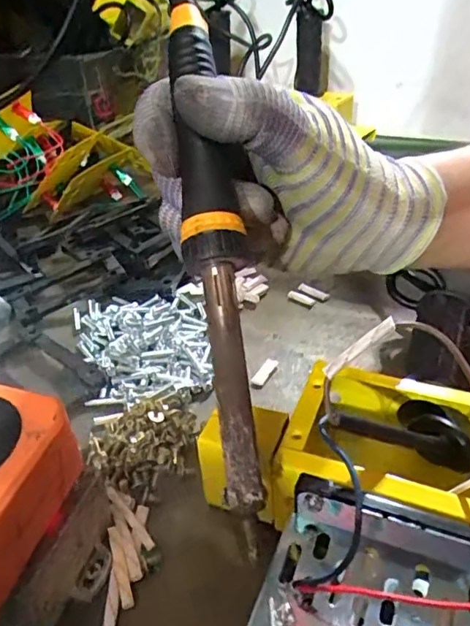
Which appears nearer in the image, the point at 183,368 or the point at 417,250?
the point at 417,250

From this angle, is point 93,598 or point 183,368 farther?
point 183,368

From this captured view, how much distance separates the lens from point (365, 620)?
159 mm

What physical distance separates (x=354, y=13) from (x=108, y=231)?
0.387 meters

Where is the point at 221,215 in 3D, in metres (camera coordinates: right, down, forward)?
(-0.005, -0.035, 0.186)

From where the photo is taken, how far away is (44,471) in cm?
16.7

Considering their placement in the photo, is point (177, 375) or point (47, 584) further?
point (177, 375)

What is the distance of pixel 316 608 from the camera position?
6.40 inches

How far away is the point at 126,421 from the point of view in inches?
9.99

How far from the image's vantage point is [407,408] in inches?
9.07

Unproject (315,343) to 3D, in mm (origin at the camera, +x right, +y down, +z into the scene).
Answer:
(49, 19, 318)

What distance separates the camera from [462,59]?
0.572 metres

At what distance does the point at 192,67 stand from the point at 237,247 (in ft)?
0.261

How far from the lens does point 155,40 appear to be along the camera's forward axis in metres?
0.612

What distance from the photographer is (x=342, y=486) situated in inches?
7.11

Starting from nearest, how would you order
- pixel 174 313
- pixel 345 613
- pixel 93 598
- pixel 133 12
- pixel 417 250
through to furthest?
pixel 345 613
pixel 93 598
pixel 417 250
pixel 174 313
pixel 133 12

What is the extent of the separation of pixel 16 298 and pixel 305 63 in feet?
1.381

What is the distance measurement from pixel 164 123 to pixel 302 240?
0.269 feet

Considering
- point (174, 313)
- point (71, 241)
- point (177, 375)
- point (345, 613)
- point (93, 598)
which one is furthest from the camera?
point (71, 241)

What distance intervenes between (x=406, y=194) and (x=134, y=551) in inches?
7.48

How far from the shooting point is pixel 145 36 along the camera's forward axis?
58.0cm

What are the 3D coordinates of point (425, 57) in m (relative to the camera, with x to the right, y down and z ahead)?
(0.215, -0.289, 0.581)

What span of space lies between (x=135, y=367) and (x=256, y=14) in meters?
0.534
